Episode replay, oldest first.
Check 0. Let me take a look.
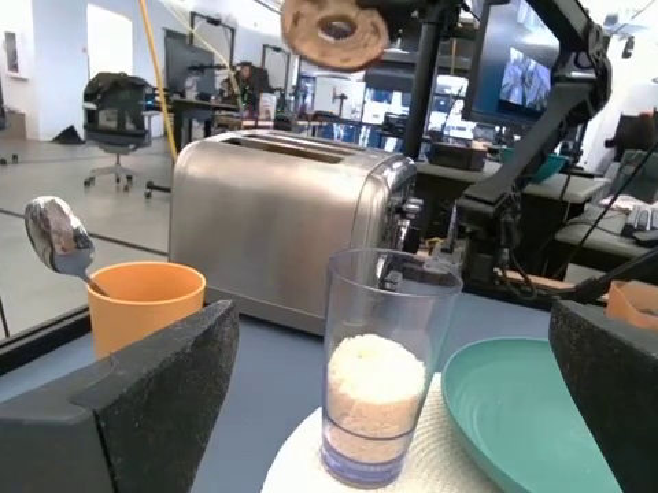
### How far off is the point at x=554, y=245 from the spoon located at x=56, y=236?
About 950 millimetres.

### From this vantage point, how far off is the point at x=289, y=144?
About 525 millimetres.

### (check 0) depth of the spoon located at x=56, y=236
About 294 millimetres.

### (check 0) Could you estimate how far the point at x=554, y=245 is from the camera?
About 958 millimetres.

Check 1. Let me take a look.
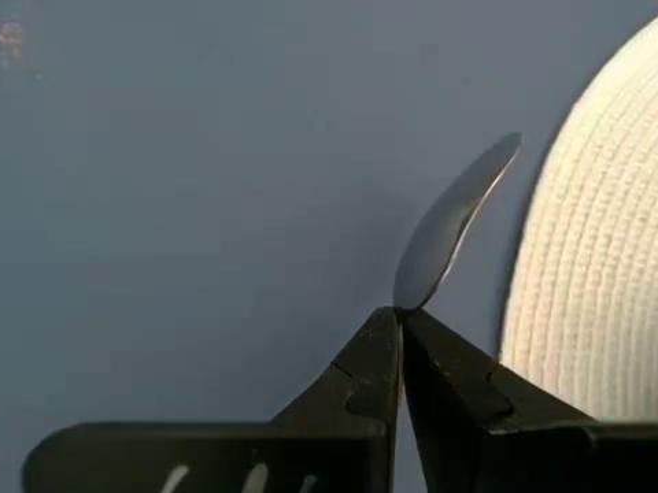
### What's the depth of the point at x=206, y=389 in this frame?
About 108 millimetres.

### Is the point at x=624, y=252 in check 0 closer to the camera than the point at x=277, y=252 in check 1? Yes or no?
No.

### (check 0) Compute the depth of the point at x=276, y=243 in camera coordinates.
About 468 millimetres.

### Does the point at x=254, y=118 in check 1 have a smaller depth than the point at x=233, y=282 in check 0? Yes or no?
Yes.

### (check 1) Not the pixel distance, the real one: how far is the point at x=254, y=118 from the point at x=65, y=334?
About 69 millimetres.

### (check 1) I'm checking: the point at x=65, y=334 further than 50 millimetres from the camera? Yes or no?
Yes.

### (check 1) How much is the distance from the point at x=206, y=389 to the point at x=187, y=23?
About 92 millimetres.

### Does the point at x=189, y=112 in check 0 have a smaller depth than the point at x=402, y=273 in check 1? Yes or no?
No.

